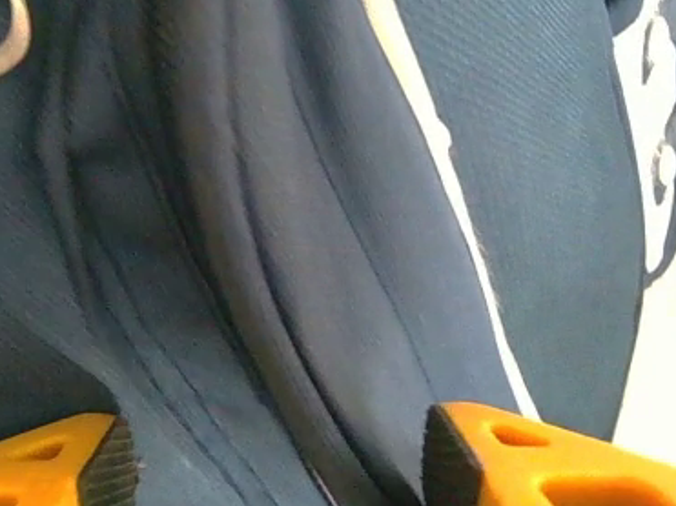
the spot at pixel 124,166 camera depth: 8.1 cm
the spot at pixel 290,222 to the bag at 456,59 dist: 5.9 cm
depth at the spot at pixel 77,313: 8.4 cm
spatial distance the spot at pixel 77,313 to the spot at pixel 188,182: 2.1 cm
the spot at pixel 290,222 depth (from camera): 9.1 cm
distance from camera to the bag at 456,59: 13.2 cm
